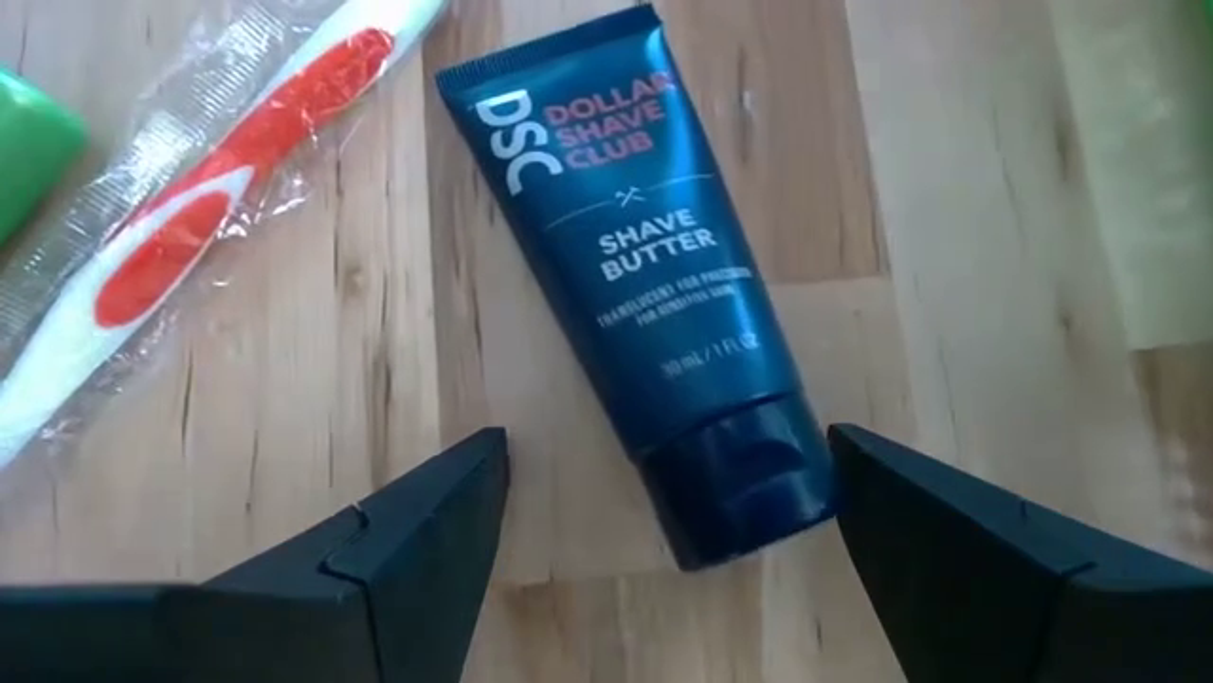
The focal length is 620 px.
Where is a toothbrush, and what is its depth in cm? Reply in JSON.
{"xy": [116, 293], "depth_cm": 10.4}
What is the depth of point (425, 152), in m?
0.120
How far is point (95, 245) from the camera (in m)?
0.105
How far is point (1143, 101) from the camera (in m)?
0.126
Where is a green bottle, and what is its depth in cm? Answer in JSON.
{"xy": [44, 135], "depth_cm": 10.4}
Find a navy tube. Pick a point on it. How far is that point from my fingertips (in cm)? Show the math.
Where the fingertips would meet: pixel (678, 447), depth ≈ 10.9 cm
Navy tube: pixel (571, 105), depth ≈ 11.3 cm
Forward = object depth − fingertip depth = 11.3 − 10.9 = 0.4 cm
Right of the fingertips ≈ -1.9 cm
Down from the fingertips ≈ -6.2 cm
Distance = √(forward² + right² + down²) = √(0.4² + (-1.9)² + (-6.2)²) = 6.5 cm
